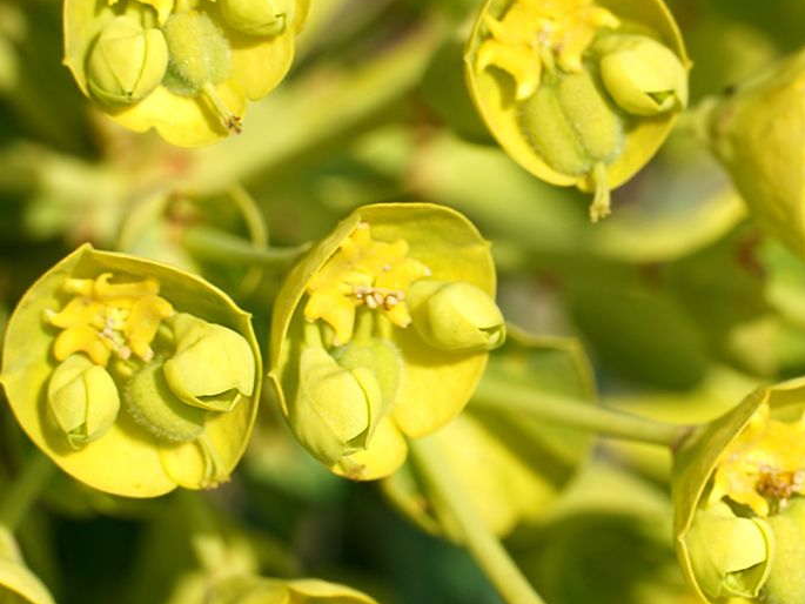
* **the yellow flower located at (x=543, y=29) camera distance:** 5.9 in
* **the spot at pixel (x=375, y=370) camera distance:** 5.7 in
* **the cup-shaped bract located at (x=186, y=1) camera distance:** 5.8 in
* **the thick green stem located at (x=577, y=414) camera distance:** 6.0 in
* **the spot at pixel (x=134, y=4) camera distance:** 5.8 in
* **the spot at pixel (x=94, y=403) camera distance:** 5.6 in
